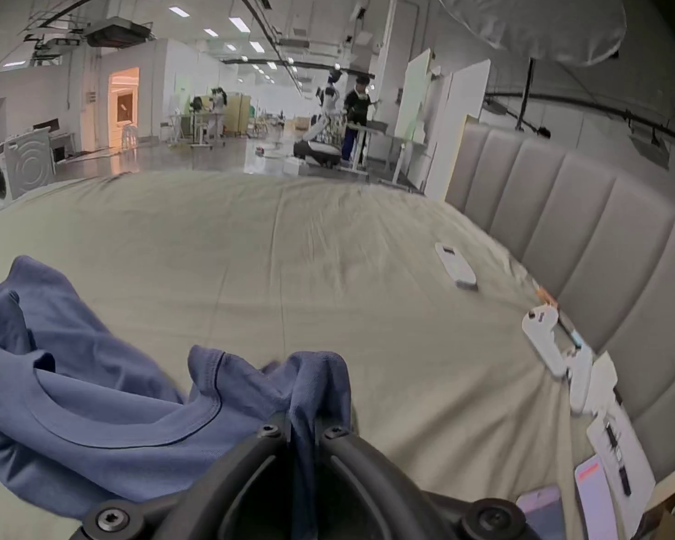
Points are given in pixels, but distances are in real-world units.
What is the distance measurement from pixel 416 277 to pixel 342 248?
0.439 feet

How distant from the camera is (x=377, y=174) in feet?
13.519

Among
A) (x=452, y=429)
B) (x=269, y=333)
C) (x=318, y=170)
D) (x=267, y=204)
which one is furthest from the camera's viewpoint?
(x=318, y=170)

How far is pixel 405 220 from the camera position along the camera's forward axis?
66.5 centimetres

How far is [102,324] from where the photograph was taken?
19.7 cm

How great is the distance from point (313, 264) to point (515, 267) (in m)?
0.507

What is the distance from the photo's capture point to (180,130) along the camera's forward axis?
16.640 ft

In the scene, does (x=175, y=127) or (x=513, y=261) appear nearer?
(x=513, y=261)

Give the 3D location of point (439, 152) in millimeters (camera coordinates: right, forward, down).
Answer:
(1269, 2889, -1445)

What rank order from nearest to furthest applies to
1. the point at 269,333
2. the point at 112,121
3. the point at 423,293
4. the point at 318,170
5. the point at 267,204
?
the point at 269,333 < the point at 423,293 < the point at 267,204 < the point at 318,170 < the point at 112,121

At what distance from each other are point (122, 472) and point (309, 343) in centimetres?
20.1

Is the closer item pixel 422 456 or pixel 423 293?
pixel 422 456

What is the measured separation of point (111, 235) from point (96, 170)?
477.2 cm

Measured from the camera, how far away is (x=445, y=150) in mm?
2726

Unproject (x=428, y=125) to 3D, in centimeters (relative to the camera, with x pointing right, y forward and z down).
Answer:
(133.0, 326.8, -206.0)

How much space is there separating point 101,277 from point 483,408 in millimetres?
498

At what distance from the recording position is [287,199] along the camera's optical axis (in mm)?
630

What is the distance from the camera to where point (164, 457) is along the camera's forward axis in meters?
0.106

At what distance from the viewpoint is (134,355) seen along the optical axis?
0.557 feet

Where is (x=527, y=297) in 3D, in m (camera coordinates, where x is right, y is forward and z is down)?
(0.402, 0.461, 0.043)

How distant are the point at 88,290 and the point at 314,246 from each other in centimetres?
35.1

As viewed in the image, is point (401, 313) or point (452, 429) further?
point (401, 313)

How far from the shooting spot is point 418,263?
1.514ft
